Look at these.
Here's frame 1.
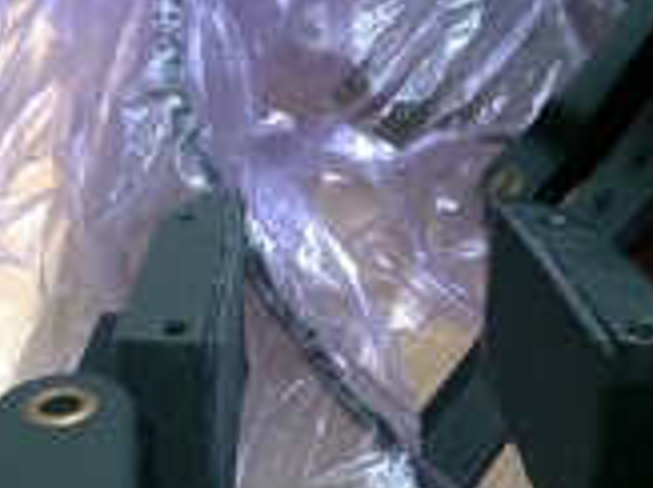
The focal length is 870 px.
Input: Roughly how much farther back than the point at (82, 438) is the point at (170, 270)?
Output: The point at (170, 270) sits 2.2cm further back.
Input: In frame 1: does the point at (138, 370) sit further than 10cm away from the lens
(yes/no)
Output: No.
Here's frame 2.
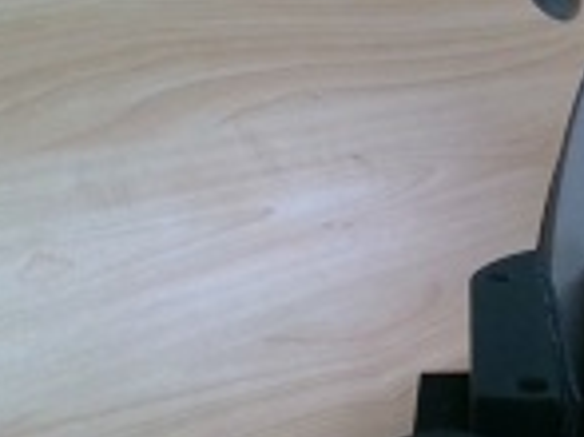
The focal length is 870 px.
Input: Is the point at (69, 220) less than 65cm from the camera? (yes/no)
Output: Yes.
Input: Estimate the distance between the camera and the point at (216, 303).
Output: Roughly 39.7cm from the viewpoint.
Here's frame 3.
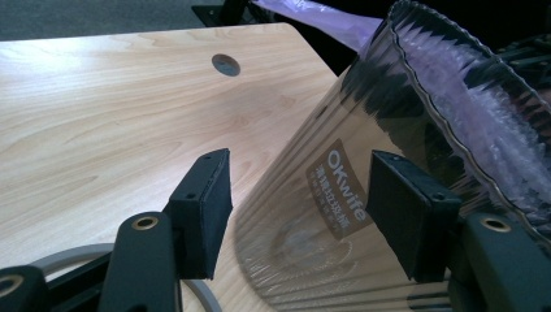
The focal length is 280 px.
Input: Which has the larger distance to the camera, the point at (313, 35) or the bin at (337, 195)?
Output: The point at (313, 35) is the farther one.
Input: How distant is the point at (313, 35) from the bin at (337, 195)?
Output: 144.8cm or so.
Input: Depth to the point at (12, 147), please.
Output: The depth is 25.8cm.
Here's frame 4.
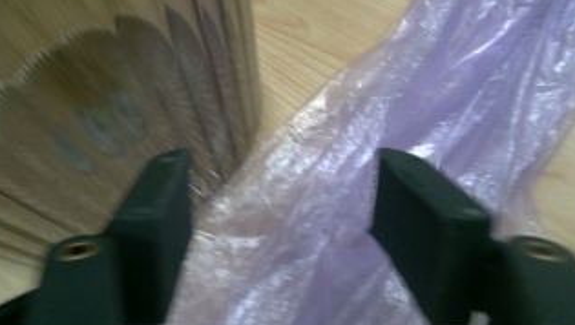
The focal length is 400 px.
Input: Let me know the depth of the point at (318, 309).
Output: Maybe 15.8cm.
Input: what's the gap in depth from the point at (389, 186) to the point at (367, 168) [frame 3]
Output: About 4.8cm.
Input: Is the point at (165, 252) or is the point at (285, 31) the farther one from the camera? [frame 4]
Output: The point at (285, 31) is more distant.
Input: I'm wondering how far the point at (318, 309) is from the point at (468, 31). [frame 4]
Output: They're about 16.5cm apart.
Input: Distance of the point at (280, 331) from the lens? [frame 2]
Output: The point at (280, 331) sits about 40.3cm away.
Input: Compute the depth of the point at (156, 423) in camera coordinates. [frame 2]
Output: About 37.0cm.
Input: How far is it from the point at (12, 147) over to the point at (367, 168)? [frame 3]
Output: Estimated: 31.2cm.
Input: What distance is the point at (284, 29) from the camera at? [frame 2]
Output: That's 46.1cm.
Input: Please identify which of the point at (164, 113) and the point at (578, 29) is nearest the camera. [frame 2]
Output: That's the point at (164, 113).
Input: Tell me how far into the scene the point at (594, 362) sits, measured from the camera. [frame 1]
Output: It's 7.6cm away.
